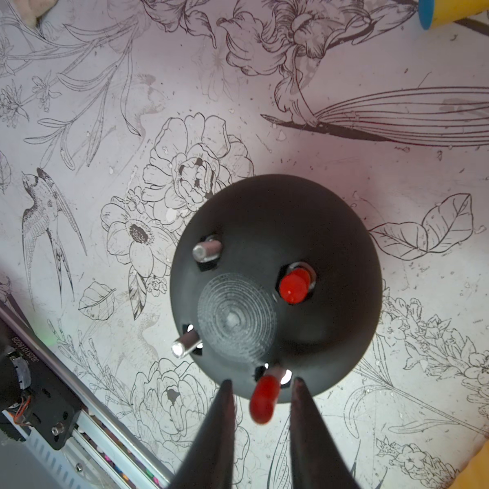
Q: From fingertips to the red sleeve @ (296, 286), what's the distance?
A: Around 3.7 centimeters, I'd say.
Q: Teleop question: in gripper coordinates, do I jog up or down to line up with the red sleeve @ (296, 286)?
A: It's up.
